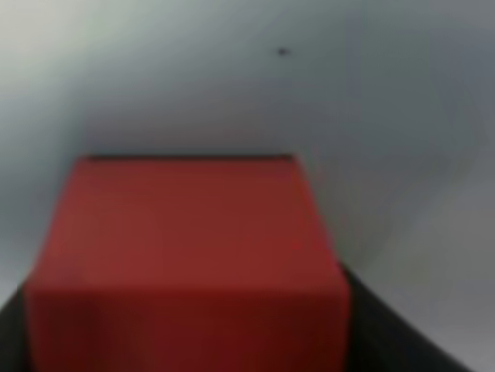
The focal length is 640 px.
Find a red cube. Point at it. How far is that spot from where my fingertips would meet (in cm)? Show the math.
Where the fingertips would meet: pixel (177, 299), depth ≈ 12.0 cm
Red cube: pixel (187, 259), depth ≈ 9.9 cm
Ahead = object depth - fingertip depth = 9.9 - 12.0 = -2.1 cm
Right of the fingertips ≈ 0.1 cm
Down from the fingertips ≈ -1.1 cm
Straight-line distance = √(ahead² + right² + down²) = √((-2.1)² + 0.1² + (-1.1)²) = 2.4 cm
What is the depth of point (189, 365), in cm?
9.7
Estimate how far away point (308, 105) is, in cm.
11.4
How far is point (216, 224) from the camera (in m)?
0.106
